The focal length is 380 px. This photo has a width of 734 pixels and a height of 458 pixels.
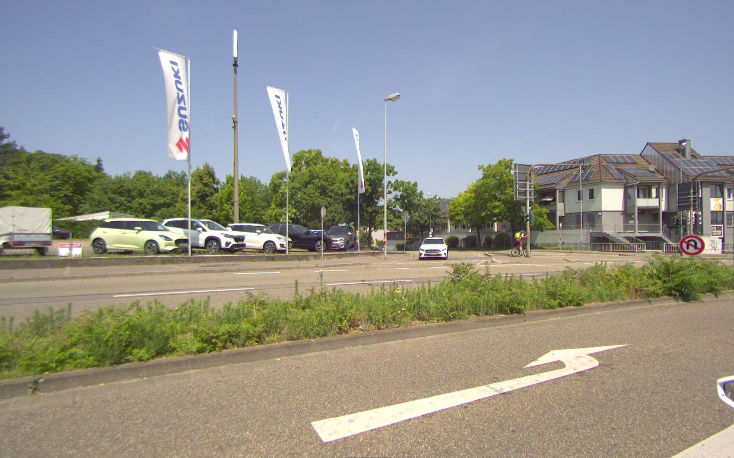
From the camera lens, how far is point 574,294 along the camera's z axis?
300 inches

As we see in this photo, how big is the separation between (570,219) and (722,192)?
60.6 ft

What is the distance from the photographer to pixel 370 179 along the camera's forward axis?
31.5 meters

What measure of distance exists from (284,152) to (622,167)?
144 ft

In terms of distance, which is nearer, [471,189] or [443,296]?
[443,296]

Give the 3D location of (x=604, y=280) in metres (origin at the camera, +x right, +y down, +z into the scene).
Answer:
(5.64, 1.13, 9.05)

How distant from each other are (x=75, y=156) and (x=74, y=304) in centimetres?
8013

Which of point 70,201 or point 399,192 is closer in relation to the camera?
point 399,192

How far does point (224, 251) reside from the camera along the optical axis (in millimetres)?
16748

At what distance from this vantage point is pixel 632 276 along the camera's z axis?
30.3ft

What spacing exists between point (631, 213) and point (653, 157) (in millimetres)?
9155

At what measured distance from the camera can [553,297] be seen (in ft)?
24.1

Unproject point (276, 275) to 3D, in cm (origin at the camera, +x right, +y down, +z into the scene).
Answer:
(-295, 134, 1186)

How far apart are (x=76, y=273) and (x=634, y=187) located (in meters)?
53.1

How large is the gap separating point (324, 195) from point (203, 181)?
33.7 metres

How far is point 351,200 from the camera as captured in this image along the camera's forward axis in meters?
30.6

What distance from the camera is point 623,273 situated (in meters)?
9.38

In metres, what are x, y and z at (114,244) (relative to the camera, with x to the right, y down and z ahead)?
(-10.49, 0.50, 15.48)

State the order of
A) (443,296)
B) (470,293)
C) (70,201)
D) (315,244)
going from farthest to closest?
(70,201) → (315,244) → (443,296) → (470,293)

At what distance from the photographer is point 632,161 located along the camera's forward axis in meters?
47.1

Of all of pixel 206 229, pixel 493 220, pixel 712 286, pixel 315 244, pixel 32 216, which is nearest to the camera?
pixel 712 286

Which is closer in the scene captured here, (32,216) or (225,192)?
(32,216)

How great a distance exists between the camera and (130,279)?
1024 cm
